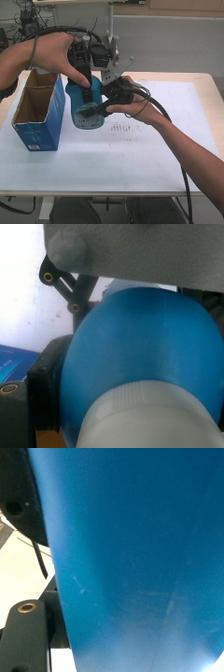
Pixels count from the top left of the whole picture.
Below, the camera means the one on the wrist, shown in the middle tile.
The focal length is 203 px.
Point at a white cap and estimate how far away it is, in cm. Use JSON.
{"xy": [152, 422], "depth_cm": 4.7}
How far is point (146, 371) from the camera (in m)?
0.06
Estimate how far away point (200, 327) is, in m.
0.07
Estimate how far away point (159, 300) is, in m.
0.07
